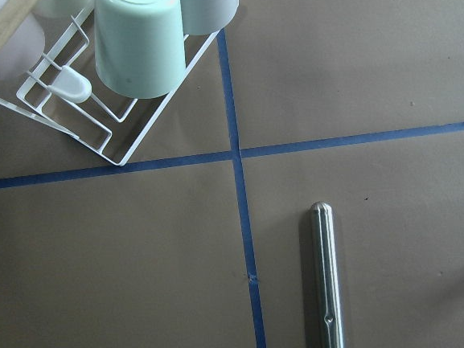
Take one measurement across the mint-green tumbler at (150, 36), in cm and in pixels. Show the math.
True size ≈ 6.4 cm
Opposite edges: (96, 36), (182, 36)
Size in the image = 182 - 96 = 86 px
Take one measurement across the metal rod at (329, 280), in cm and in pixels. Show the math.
True size ≈ 2.1 cm
Opposite edges: (318, 282), (339, 280)
Size in the image = √((339 - 318)² + (282 - 280)²) = 21 px
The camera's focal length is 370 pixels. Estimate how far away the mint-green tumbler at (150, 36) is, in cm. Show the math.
Distance from the camera = focal length × true size / size in the image = 370 × 6.4 / 86 = 27.5 cm
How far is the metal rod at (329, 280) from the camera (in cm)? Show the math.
Distance from the camera = focal length × true size / size in the image = 370 × 2.1 / 21 = 37.0 cm
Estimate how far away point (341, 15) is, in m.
0.427
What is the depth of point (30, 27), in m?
0.307
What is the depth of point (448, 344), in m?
0.403
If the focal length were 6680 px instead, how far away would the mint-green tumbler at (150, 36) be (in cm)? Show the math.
Distance from the camera = focal length × true size / size in the image = 6680 × 6.4 / 86 = 497.1 cm
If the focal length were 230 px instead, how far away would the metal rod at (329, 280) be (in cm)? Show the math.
Distance from the camera = focal length × true size / size in the image = 230 × 2.1 / 21 = 23.0 cm
